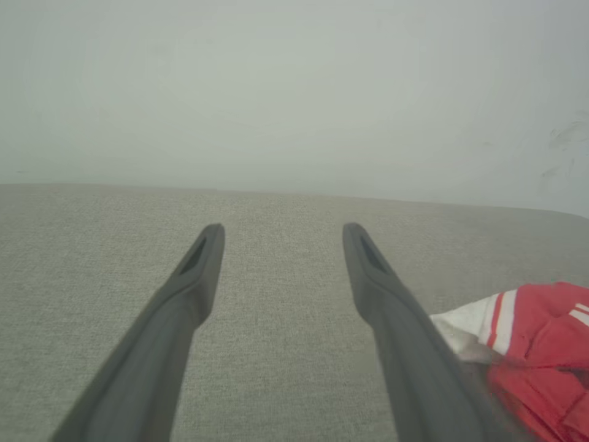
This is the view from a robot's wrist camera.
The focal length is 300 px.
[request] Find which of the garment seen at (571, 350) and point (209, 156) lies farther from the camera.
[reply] In this photo, of the garment seen at (571, 350) and point (209, 156), the more distant one is point (209, 156).
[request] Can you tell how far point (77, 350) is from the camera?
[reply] The z-distance from the camera to point (77, 350) is 19.9 centimetres.
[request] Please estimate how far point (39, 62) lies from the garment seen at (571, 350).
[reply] The Euclidean distance from point (39, 62) to the garment seen at (571, 350) measures 70.9 centimetres.
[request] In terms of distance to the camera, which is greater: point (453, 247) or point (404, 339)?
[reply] Seen from the camera, of point (453, 247) and point (404, 339) the further one is point (453, 247).
